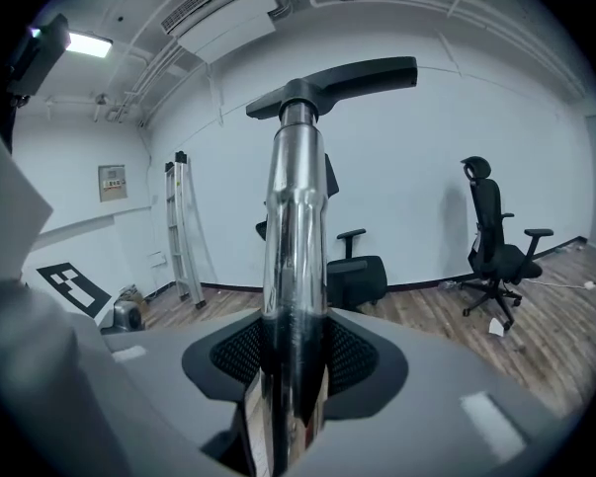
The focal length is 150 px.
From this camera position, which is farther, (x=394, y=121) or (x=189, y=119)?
(x=189, y=119)

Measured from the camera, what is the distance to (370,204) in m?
1.170

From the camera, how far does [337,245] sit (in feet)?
4.413

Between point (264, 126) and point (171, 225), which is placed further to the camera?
point (171, 225)

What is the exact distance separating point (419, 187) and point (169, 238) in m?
2.825

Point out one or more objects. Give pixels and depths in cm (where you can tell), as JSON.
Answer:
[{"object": "wand", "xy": [293, 235]}, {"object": "stepladder", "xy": [183, 239], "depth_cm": 152.1}, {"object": "nozzle", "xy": [335, 81]}]

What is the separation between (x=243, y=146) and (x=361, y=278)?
5.193ft

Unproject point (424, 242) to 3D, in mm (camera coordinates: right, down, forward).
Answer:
(1141, 40, 1114)

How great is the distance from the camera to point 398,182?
1051mm

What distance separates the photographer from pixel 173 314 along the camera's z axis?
141.0 cm

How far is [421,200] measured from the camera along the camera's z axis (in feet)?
3.389

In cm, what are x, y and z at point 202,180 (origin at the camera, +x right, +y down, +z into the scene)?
(-117.0, -71.0, 156.7)

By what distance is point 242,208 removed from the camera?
1.512 metres

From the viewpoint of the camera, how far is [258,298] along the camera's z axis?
5.390 feet

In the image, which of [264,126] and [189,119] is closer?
[264,126]

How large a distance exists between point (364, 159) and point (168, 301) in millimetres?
2987

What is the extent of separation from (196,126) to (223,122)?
0.497 metres

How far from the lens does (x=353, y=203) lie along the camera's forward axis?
120.5cm
